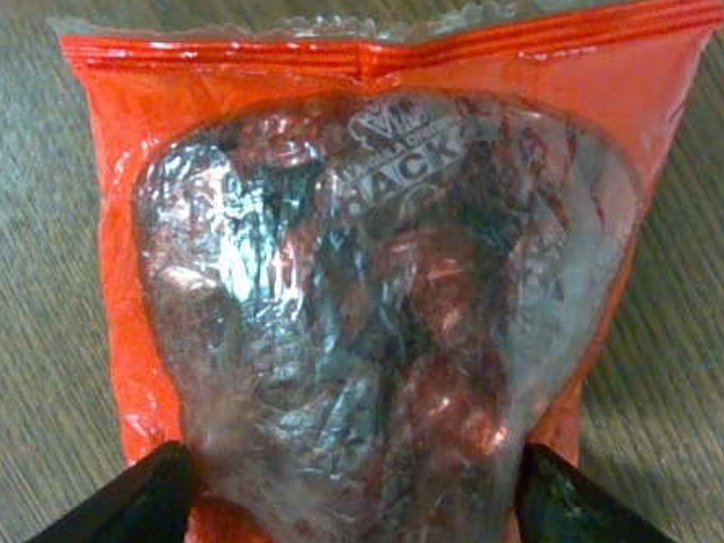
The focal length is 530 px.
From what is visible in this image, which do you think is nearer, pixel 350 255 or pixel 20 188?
pixel 350 255

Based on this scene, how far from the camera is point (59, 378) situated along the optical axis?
0.115m

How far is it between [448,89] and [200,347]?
54 millimetres

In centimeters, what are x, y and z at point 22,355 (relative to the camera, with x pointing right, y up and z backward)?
(-7.6, -1.9, -11.5)

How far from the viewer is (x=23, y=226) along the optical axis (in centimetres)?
11.6

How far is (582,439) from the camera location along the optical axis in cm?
11.7

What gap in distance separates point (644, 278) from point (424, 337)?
0.224 feet

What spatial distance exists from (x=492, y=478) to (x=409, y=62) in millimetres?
65

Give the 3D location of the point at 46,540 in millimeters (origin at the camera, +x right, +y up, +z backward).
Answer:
(-36, -31, -59)

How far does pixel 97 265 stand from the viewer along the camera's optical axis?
4.56 inches

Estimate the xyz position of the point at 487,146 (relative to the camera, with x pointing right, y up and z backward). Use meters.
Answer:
(0.018, 0.018, -0.076)

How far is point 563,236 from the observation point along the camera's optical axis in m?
0.078

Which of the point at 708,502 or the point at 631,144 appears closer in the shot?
the point at 631,144

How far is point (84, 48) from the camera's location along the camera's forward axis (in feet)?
0.292

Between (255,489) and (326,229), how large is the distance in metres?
0.042

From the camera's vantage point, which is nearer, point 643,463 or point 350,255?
point 350,255

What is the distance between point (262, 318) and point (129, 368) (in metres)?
0.036

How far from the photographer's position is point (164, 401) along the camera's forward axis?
0.090m

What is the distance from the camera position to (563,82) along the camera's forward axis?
0.081 metres

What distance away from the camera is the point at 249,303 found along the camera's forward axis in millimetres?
76

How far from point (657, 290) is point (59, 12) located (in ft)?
0.480
